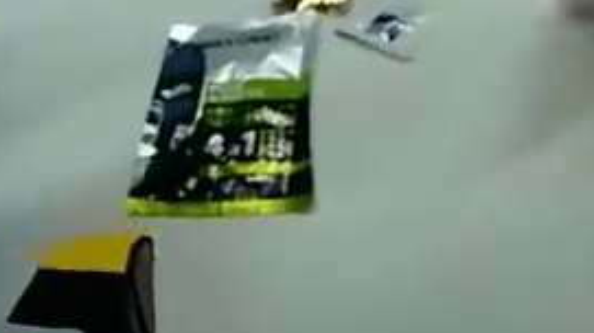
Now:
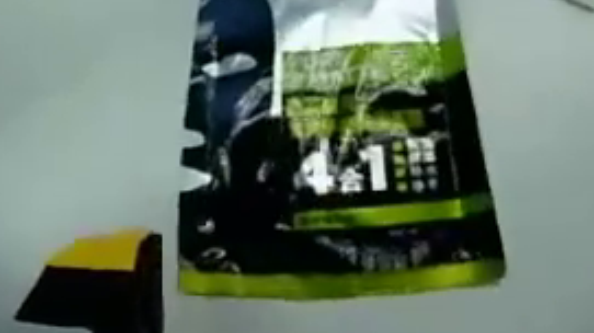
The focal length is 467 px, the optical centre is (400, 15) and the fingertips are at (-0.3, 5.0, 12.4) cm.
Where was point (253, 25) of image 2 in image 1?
[193, 70]
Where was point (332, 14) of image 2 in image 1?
[239, 63]
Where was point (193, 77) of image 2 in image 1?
[153, 102]
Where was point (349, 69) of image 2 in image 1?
[244, 94]
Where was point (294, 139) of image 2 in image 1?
[207, 129]
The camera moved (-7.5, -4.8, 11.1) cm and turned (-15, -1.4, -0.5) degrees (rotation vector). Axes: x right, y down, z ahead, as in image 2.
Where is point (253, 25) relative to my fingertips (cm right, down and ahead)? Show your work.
In image 1: (193, 70)
Lens distortion: too large to triangulate
Depth by eye ≈ 19.8 cm
Right of the camera ≈ -6.5 cm
Down from the camera ≈ 0.4 cm
From the fingertips = (right, down, depth) - fingertips = (-6.5, 0.4, 19.8) - (-0.3, 5.0, 12.4) = (-6.2, -4.6, 7.4) cm
If I closed now, would that point be between the fingertips? no
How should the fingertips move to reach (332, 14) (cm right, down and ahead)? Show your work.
In image 1: (239, 63)
Lens distortion: too large to triangulate
Depth by eye ≈ 19.9 cm
Right of the camera = (x - centre x) * depth / focal length = (332 - 400) * 19.9 / 467 = -2.9 cm
Down from the camera = (y - centre y) * depth / focal length = (14 - 15) * 19.9 / 467 = 0.0 cm
From the fingertips = (right, down, depth) - fingertips = (-2.9, 0.0, 19.9) - (-0.3, 5.0, 12.4) = (-2.6, -5.0, 7.5) cm
If I closed now, would that point be between the fingertips? no
